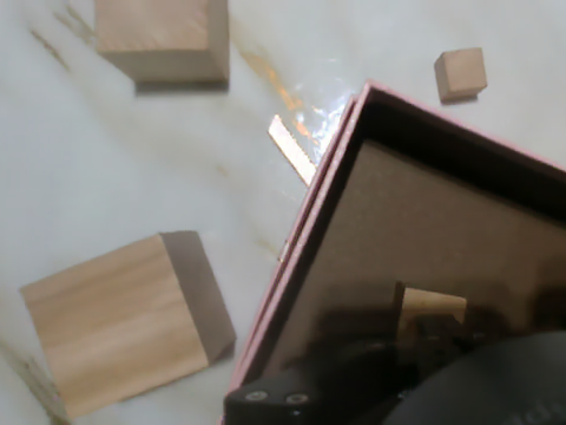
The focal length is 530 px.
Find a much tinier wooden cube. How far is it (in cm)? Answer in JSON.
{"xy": [460, 72], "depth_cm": 26.0}
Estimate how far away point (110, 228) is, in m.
0.272
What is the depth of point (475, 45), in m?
0.281
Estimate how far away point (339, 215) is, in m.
0.271
